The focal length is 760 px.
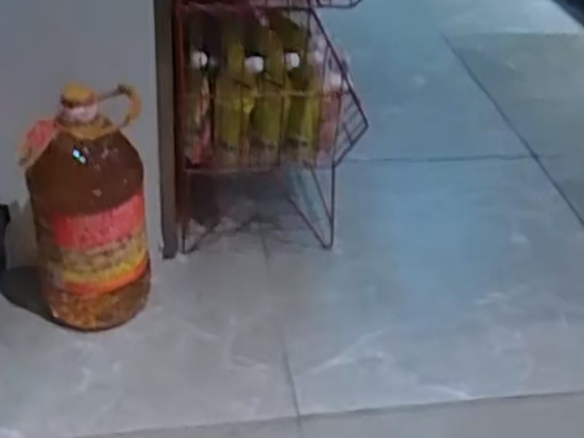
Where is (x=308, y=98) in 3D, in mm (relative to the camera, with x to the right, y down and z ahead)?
(24, -178, 1127)

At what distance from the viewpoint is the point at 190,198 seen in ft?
4.074

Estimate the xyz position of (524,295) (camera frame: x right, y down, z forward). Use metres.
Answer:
(0.379, 0.124, 1.243)

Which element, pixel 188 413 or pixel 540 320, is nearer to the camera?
pixel 188 413

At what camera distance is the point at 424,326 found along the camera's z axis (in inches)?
45.96

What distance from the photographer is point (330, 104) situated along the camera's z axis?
3.741 ft

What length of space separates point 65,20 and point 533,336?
2.757ft

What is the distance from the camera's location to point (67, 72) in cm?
117.9

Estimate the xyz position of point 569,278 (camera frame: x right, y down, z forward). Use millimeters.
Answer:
(461, 99, 1273)

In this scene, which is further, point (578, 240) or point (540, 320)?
point (578, 240)

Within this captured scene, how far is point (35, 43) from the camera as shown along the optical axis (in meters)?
1.141

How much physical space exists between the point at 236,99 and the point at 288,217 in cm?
24.4

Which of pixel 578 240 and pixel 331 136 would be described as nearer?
pixel 331 136

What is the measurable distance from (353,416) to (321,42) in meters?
0.516

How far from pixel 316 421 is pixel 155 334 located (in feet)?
0.856

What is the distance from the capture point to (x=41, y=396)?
100.7 centimetres

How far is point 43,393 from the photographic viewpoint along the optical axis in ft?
3.327

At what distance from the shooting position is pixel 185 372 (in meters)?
1.036

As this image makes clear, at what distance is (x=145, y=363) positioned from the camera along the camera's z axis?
104.9 centimetres

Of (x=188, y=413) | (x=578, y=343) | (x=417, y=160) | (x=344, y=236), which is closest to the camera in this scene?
(x=188, y=413)

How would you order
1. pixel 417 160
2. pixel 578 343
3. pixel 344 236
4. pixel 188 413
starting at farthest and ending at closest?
1. pixel 417 160
2. pixel 344 236
3. pixel 578 343
4. pixel 188 413

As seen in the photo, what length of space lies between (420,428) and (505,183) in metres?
0.586

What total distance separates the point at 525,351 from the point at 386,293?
22.5 cm
